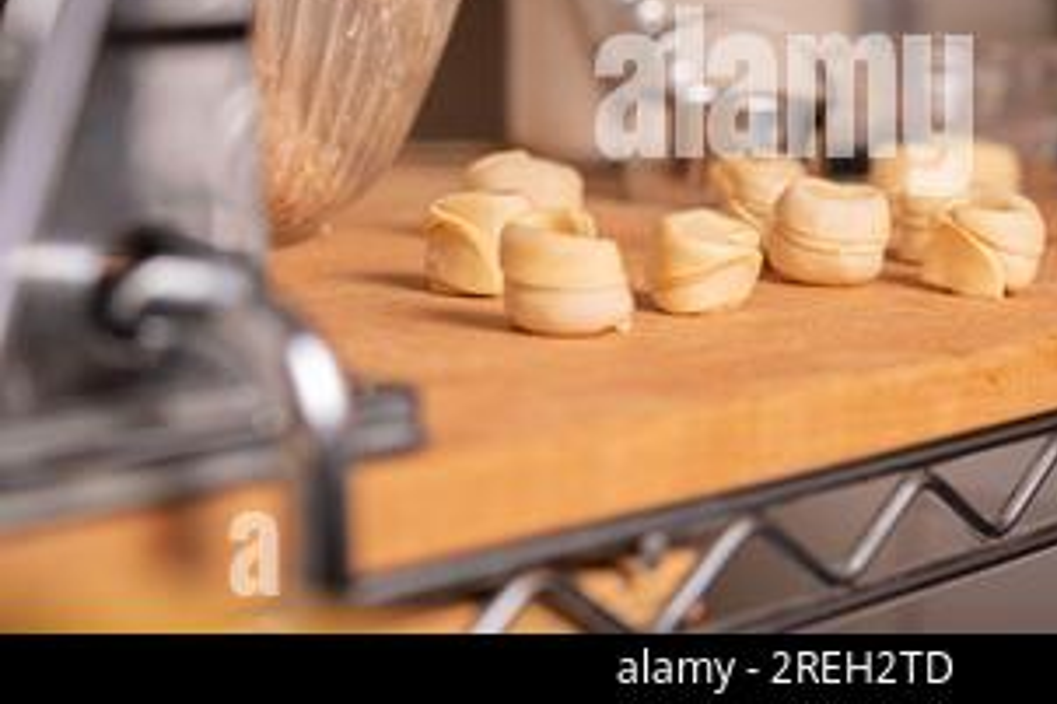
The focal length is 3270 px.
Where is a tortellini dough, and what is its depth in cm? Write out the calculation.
Location: (565, 278)
Endpoints: (505, 229), (624, 330)
Apparent size = √((624 - 505)² + (330 - 229)²) = 156 px
Physical size ≈ 3.9 cm
Distance from the camera = focal length · physical size / apparent size = 3270 · 3.9 / 156 = 81.8 cm
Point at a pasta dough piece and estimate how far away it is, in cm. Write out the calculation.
Location: (988, 246)
Endpoints: (922, 274), (1044, 225)
Apparent size = √((1044 - 922)² + (274 - 225)²) = 131 px
Physical size ≈ 3.7 cm
Distance from the camera = focal length · physical size / apparent size = 3270 · 3.7 / 131 = 92.4 cm
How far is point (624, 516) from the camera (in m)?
0.74
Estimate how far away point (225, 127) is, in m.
0.74
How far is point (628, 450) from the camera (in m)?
0.74
